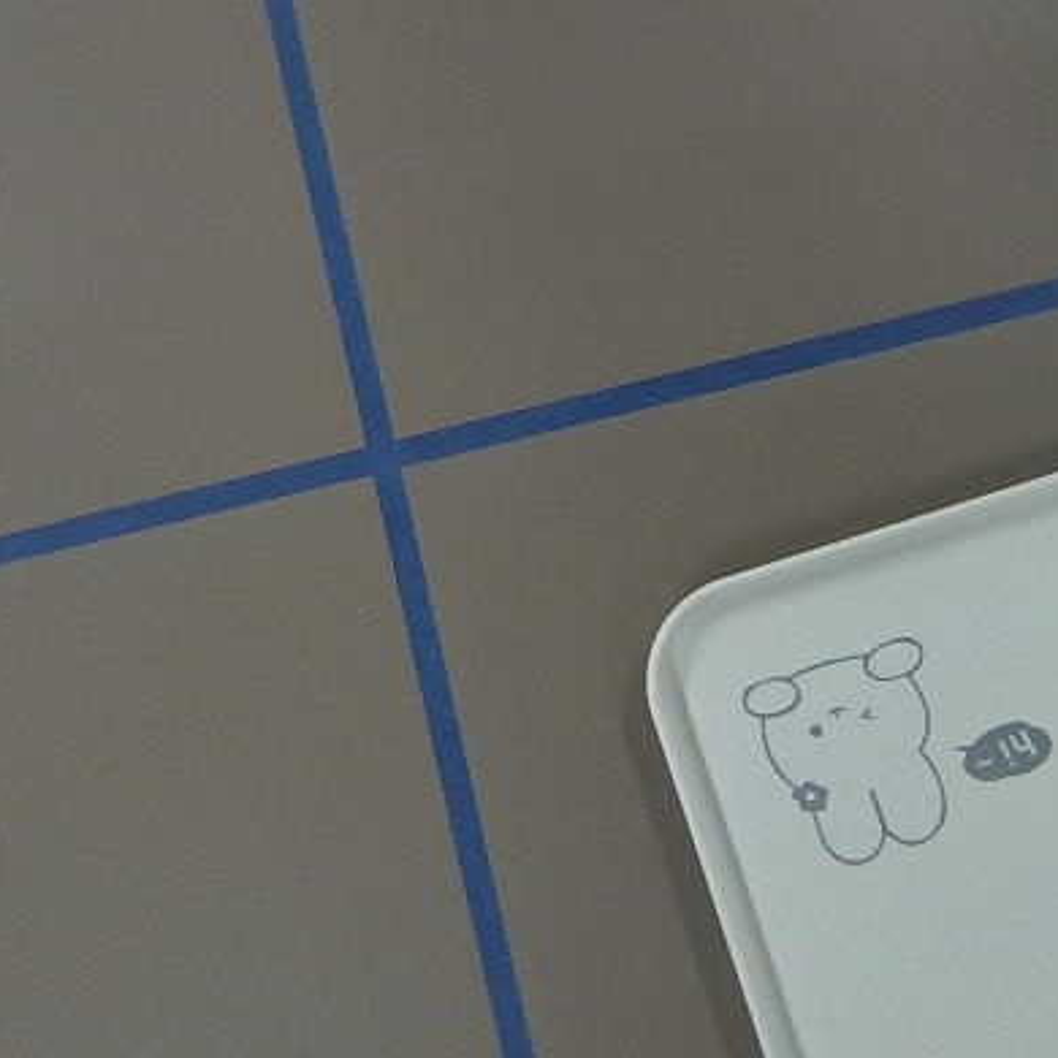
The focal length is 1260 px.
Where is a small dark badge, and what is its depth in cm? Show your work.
Pixel: (1013, 747)
Edges: (965, 760), (1049, 741)
Size in the image = √((1049 - 965)² + (760 - 741)²) = 86 px
Physical size ≈ 2.7 cm
Depth = focal length · physical size / size in the image = 1260 · 2.7 / 86 = 39.6 cm
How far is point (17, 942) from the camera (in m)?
0.42
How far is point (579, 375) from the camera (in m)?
0.43
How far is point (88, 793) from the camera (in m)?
0.42
